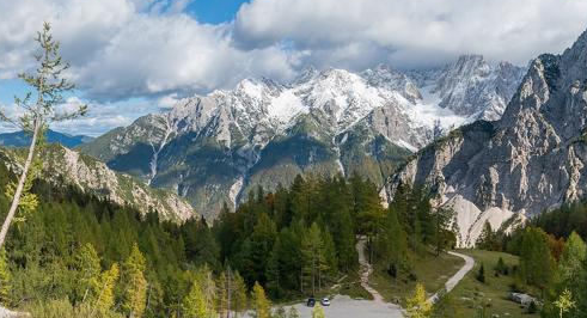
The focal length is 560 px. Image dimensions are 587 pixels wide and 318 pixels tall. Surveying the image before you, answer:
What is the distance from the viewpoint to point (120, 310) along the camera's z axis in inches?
2755

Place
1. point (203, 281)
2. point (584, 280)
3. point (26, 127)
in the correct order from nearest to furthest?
point (26, 127)
point (584, 280)
point (203, 281)

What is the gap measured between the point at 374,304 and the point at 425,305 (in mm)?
39619

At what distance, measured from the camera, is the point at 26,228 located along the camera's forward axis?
7873 centimetres

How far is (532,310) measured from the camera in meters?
71.2

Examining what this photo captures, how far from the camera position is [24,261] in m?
81.1

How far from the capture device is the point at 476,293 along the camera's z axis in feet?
255

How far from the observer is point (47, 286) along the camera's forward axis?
224 ft

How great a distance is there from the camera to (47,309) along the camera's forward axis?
26.0 meters

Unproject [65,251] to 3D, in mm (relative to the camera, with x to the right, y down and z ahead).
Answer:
(-32416, 13152, 80124)

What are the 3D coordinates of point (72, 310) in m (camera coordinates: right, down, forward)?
(-10.24, 7.00, 26.14)

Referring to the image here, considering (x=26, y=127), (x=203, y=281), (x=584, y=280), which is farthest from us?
(x=203, y=281)

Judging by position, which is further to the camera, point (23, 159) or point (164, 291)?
point (164, 291)

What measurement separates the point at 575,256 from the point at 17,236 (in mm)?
70822

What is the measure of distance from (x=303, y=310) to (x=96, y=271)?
26246 millimetres

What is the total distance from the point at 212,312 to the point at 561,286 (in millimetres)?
32761

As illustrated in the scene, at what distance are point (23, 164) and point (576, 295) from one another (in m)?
40.7

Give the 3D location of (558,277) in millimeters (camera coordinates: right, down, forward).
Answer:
(24155, 10820, 49953)

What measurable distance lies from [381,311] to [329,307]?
23.5 feet

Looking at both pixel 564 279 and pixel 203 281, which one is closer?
pixel 564 279

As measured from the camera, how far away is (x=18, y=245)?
255 ft

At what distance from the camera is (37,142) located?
22.4 m

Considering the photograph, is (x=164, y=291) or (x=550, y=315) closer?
(x=550, y=315)
